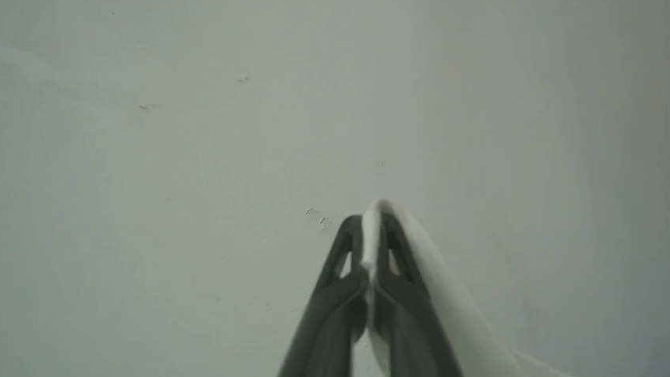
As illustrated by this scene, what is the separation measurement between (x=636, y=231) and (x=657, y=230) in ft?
0.071

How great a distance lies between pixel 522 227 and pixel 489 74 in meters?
0.141

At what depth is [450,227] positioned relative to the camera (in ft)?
1.051

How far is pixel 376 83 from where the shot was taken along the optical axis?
35.2cm

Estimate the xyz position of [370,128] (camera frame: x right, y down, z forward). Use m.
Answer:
(0.032, -0.054, 0.350)

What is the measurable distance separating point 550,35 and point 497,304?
0.256 metres

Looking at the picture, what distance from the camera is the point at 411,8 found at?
0.360 m

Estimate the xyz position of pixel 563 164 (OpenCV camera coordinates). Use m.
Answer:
(0.202, -0.020, 0.323)

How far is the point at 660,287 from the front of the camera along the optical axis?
0.326 m

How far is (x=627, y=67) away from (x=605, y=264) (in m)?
0.190

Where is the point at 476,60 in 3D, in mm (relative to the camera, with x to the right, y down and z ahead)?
(129, -118, 339)

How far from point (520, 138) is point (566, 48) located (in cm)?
10.5

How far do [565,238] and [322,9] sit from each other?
0.311 m

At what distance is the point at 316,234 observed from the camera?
0.347 meters

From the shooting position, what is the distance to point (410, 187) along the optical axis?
0.330m

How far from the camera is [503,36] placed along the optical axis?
34.2cm

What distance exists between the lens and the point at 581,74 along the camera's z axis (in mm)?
333

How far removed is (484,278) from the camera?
1.086 ft
